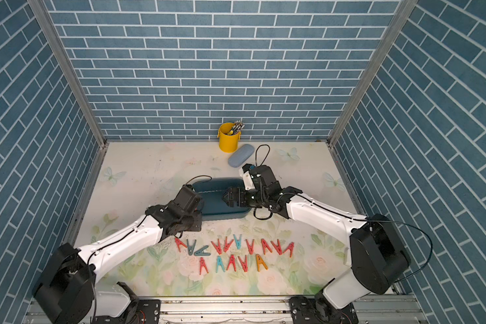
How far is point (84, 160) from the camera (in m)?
1.115
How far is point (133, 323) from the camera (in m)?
0.727
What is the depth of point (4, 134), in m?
0.665
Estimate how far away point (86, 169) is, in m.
1.134
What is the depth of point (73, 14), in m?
0.820
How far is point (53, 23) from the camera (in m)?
0.836
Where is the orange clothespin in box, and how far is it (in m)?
(258, 259), 0.851 m
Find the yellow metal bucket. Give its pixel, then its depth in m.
(228, 143), 1.160 m
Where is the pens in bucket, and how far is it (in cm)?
(238, 125), 105.9 cm
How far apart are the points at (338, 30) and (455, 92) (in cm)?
40.5
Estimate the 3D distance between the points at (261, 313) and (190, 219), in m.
0.380
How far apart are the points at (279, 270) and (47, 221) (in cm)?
83.0
